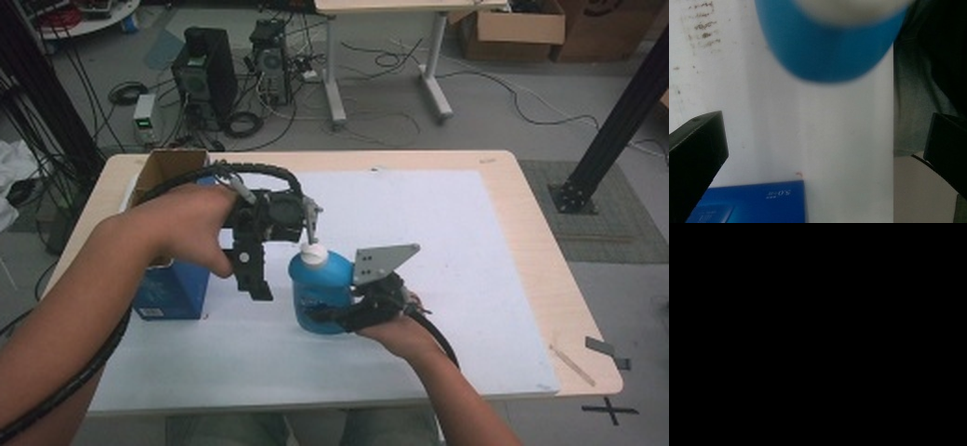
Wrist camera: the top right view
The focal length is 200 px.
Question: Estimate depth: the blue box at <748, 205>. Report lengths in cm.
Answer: 25.9

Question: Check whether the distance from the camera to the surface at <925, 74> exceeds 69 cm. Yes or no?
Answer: No.

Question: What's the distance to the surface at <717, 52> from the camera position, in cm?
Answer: 25.4

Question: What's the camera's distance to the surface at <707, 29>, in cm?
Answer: 24.6

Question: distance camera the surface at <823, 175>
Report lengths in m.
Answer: 0.311

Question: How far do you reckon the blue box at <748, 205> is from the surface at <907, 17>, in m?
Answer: 0.408

